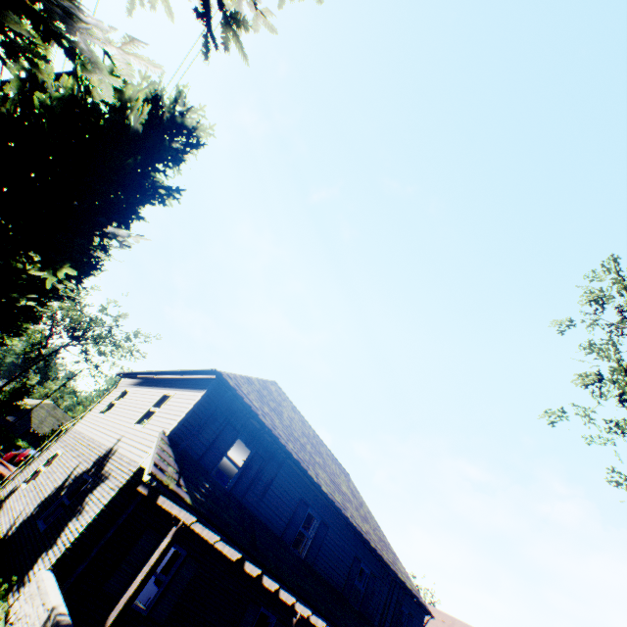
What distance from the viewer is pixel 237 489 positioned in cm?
1109

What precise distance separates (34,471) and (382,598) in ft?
57.4

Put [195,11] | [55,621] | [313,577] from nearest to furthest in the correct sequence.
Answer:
[195,11] < [55,621] < [313,577]

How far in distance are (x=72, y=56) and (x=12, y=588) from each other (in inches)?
454

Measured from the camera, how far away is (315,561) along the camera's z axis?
13266 millimetres

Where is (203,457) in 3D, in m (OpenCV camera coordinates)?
(-3.64, 4.74, 10.36)

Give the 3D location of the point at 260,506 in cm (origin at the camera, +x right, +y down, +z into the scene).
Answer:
(-199, 718, 1169)

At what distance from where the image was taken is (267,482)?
12.1 m

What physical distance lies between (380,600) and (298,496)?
28.3ft

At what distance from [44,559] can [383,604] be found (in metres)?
15.9

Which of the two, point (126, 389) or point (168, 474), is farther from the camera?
point (126, 389)

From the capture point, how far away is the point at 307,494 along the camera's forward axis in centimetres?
1341

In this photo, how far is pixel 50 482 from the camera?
37.6ft

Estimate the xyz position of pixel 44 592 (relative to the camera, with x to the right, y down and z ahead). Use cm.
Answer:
(-572, 592, 666)

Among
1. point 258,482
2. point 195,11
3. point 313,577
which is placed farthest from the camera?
point 313,577

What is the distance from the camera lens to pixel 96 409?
15.8 metres

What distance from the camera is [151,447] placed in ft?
31.4

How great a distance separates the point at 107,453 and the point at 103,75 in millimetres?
12618

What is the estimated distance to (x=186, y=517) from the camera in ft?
22.2

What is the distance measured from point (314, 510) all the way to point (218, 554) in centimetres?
746

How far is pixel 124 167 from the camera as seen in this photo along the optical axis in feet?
16.2

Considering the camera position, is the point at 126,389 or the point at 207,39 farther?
the point at 126,389

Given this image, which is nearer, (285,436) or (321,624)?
(321,624)
